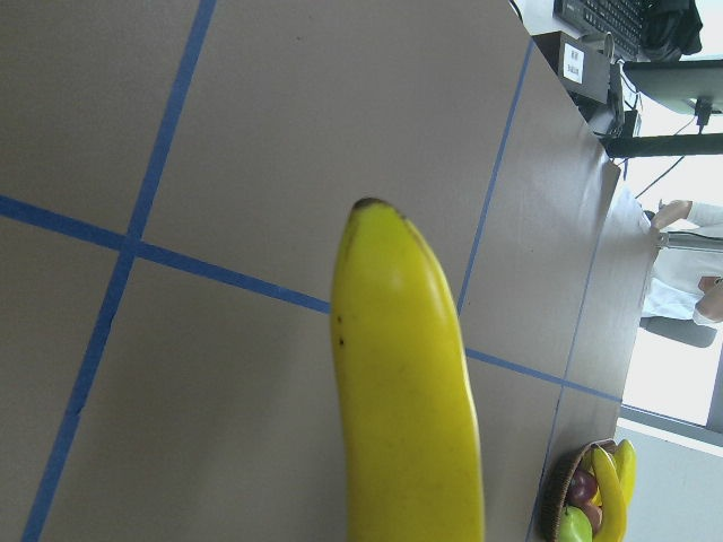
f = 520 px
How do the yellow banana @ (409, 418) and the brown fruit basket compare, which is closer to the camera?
The yellow banana.
